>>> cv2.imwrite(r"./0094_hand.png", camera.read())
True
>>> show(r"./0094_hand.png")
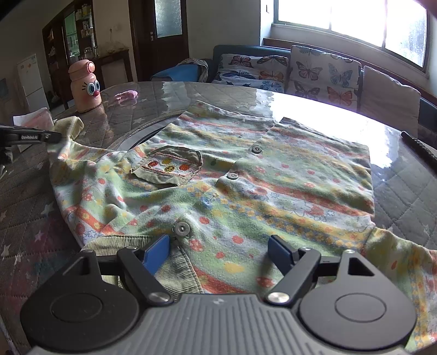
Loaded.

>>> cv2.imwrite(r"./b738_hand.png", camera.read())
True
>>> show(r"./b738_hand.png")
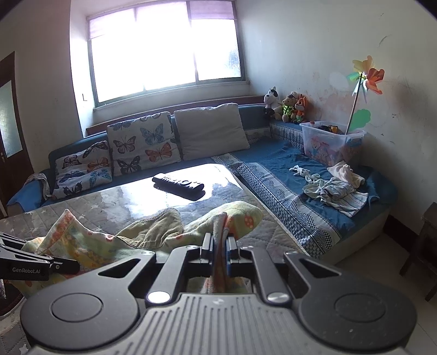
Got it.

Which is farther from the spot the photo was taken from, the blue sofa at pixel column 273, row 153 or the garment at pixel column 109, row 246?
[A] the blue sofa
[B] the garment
[A]
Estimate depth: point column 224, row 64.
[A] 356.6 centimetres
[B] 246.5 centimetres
[B]
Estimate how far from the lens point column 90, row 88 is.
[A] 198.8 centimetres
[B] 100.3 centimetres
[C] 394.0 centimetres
[A]
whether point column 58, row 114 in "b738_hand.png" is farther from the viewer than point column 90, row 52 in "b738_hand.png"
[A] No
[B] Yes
[A]
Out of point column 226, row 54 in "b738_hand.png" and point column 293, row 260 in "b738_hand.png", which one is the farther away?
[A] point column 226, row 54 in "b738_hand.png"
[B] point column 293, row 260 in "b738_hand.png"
[A]
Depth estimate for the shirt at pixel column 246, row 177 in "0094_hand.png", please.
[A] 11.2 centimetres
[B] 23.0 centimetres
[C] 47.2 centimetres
[B]
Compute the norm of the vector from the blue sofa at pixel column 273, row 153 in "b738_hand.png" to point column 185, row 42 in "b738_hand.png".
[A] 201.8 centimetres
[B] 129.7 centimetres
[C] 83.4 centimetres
[A]
